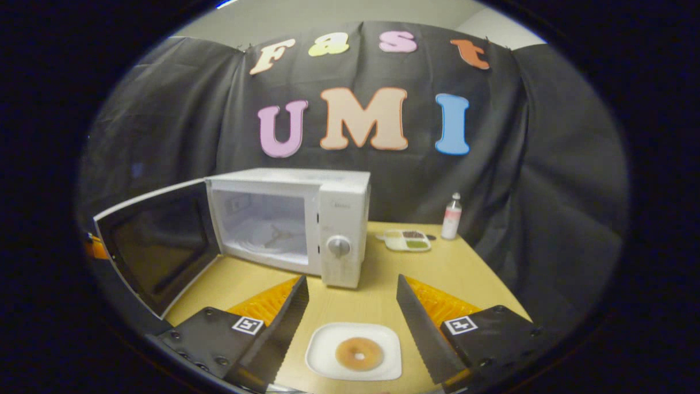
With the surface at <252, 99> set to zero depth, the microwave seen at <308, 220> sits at -31.6 centimeters.
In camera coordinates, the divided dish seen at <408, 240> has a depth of 62.2 centimeters.
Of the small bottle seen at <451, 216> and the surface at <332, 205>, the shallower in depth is the surface at <332, 205>.
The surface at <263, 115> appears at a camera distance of 72.0 centimeters.
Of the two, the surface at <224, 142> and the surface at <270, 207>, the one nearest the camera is the surface at <270, 207>.
